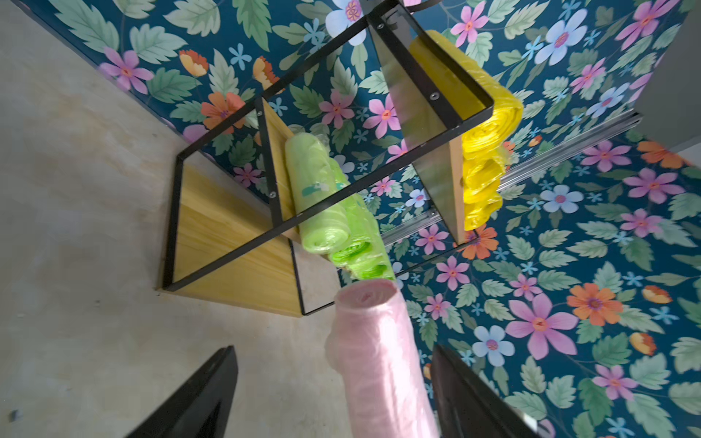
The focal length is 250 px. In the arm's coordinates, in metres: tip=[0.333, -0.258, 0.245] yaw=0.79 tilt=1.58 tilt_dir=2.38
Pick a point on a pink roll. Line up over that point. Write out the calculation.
Pink roll: pixel (371, 347)
Going straight down, the gripper lands: below the image
Offset right in the image ≈ 0.055 m
Offset up in the image ≈ 0.046 m
Image right, in the arm's axes = (cos(yaw), sin(yaw)) = (cos(0.79), sin(0.79)) = (0.704, 0.710)
Image up, in the arm's axes = (-sin(yaw), cos(yaw)) = (-0.710, 0.704)
Move = offset right × image right + offset up × image up = 0.055 × (0.704, 0.710) + 0.046 × (-0.710, 0.704) = (0.006, 0.071) m
Goal = tip + move = (0.333, -0.258) + (0.006, 0.071) = (0.339, -0.187) m
Distance to move = √(0.006² + 0.071²) = 0.071 m
Lined up before moving (within 0.02 m)? 0.071 ≥ 0.02, so no
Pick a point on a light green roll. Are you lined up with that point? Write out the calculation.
Light green roll: pixel (325, 231)
Going straight down, the gripper lands: below the image
Offset right in the image ≈ 0.018 m
Offset up in the image ≈ 0.151 m
Image right, in the arm's axes = (cos(yaw), sin(yaw)) = (cos(0.79), sin(0.79)) = (0.704, 0.710)
Image up, in the arm's axes = (-sin(yaw), cos(yaw)) = (-0.710, 0.704)
Move = offset right × image right + offset up × image up = 0.018 × (0.704, 0.710) + 0.151 × (-0.710, 0.704) = (-0.095, 0.119) m
Goal = tip + move = (0.333, -0.258) + (-0.095, 0.119) = (0.238, -0.139) m
Distance to move = √((-0.095)² + 0.119²) = 0.152 m
Lined up (within 0.02 m)? 0.152 ≥ 0.02, so no
